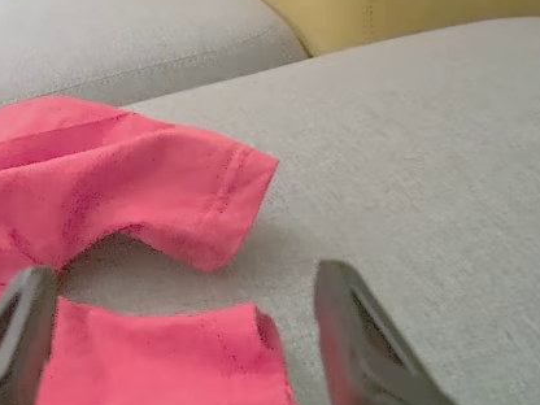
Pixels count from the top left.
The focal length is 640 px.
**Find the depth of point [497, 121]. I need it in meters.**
0.344 m.

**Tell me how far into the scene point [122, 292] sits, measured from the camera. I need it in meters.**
0.249 m.

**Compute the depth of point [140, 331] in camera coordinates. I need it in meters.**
0.213 m.

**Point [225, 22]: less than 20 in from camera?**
No.

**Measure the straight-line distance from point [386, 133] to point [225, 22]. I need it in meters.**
0.419 m.

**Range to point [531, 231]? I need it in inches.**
10.3 in.

